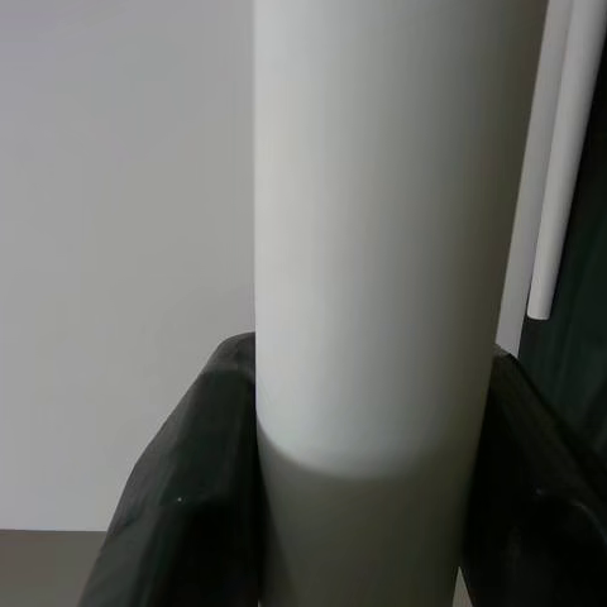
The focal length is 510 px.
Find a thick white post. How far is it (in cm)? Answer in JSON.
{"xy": [381, 430], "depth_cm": 5.9}
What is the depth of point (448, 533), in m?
0.067
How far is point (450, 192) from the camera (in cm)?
5.5
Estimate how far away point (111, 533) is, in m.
0.057
